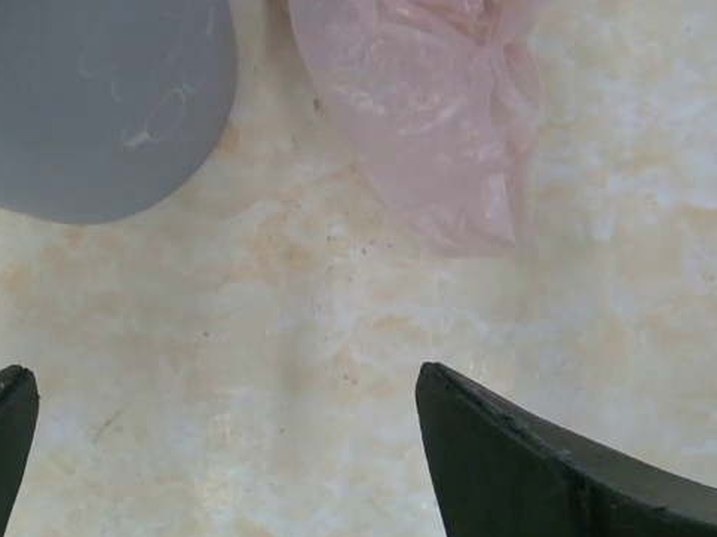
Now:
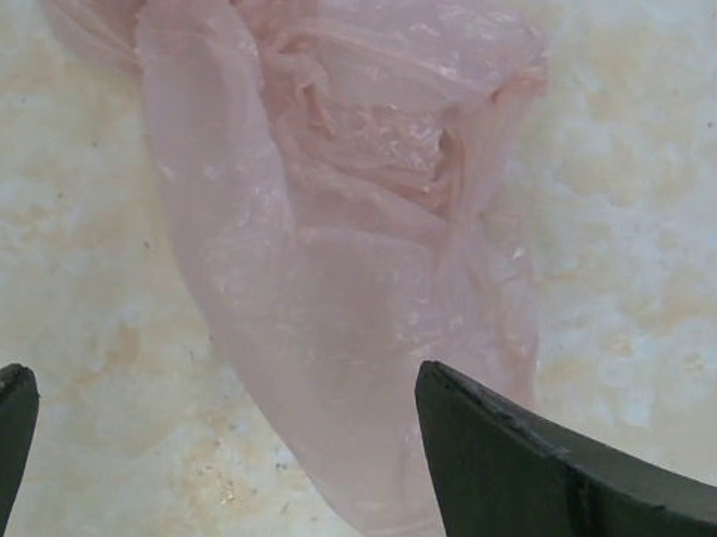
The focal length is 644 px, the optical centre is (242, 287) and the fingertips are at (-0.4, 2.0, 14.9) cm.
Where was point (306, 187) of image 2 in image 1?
[388, 6]
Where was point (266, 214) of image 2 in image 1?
[359, 11]
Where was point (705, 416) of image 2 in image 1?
[653, 239]
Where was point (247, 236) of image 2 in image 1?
[346, 22]
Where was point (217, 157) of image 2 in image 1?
out of view
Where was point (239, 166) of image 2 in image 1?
out of view
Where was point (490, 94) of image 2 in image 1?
out of view
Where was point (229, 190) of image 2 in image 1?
out of view
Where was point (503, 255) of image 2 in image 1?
[519, 92]
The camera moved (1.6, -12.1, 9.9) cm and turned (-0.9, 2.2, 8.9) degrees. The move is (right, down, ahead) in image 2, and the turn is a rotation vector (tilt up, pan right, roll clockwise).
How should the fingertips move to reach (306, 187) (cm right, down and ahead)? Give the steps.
Match in image 1: (388, 6)
Lens distortion: small
Corrected for the turn = (388, 6) rotated by (0.9, -2.2, -8.9) degrees = (317, -22)
Shift in y = -22 - 187 = -209 px
Pixels from centre = -22 - 287 = -309 px
Depth = (focal length × move down - pixels from centre × move ahead) / shift = (644 × (-12.1) - (-309) × 9.9) / (-209) = (-7792.4 - (-3059.1)) / (-209) = -4733.3 / (-209) = 22.6 cm
Right of the camera = (x - centre x) × depth / focal length = (306 - 242) × 22.6 / 644 = 2.2 cm
Down from the camera = (y - centre y) × depth / focal length = (187 - 287) × 22.6 / 644 = -3.5 cm
Offset = (right, down, depth) - fingertips = (2.2, -3.5, 22.6) - (-0.4, 2.0, 14.9) = (2.6, -5.5, 7.7) cm
Between the fingers? no
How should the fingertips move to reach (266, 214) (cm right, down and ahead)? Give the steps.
Match in image 1: (359, 11)
Lens distortion: small
Corrected for the turn = (359, 11) rotated by (0.9, -2.2, -8.9) degrees = (290, -13)
Shift in y = -13 - 214 = -227 px
Pixels from centre = -13 - 287 = -300 px
Depth = (focal length × move down - pixels from centre × move ahead) / shift = (644 × (-12.1) - (-300) × 9.9) / (-227) = (-7792.4 - (-2970)) / (-227) = -4822.4 / (-227) = 21.2 cm
Right of the camera = (x - centre x) × depth / focal length = (266 - 242) × 21.2 / 644 = 0.8 cm
Down from the camera = (y - centre y) × depth / focal length = (214 - 287) × 21.2 / 644 = -2.4 cm
Offset = (right, down, depth) - fingertips = (0.8, -2.4, 21.2) - (-0.4, 2.0, 14.9) = (1.2, -4.4, 6.3) cm
Between the fingers? no
